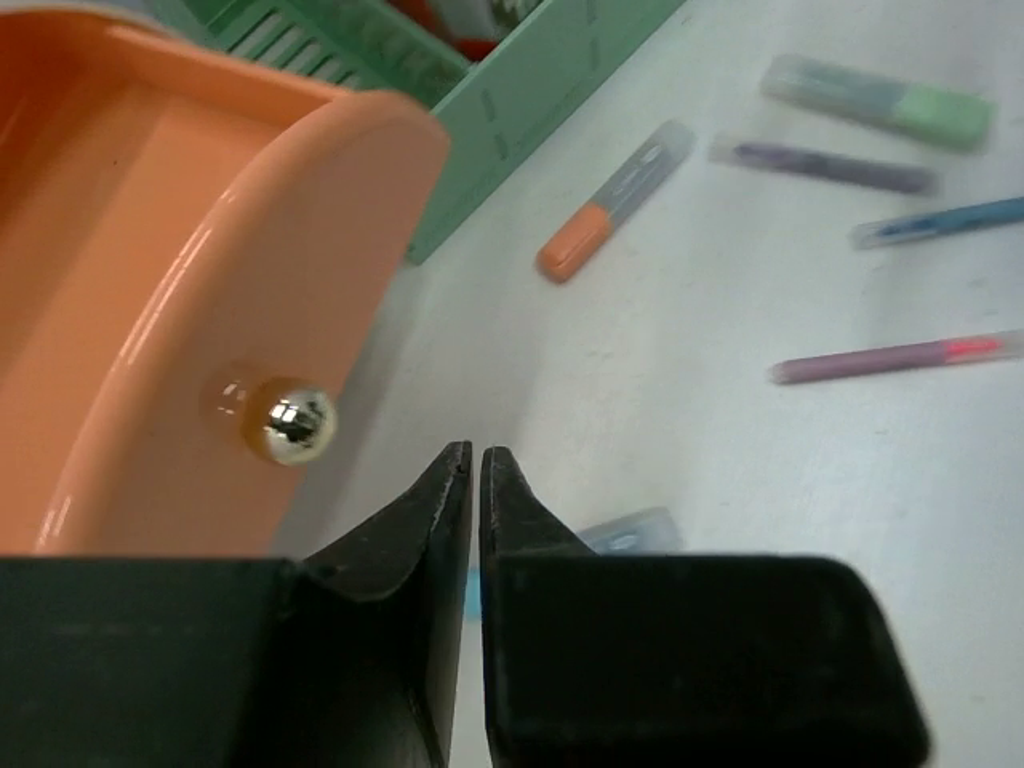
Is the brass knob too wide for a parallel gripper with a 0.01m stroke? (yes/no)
Yes
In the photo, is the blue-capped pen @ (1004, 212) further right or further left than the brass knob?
Right
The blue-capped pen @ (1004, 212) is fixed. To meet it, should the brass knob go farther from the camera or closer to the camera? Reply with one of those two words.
Farther
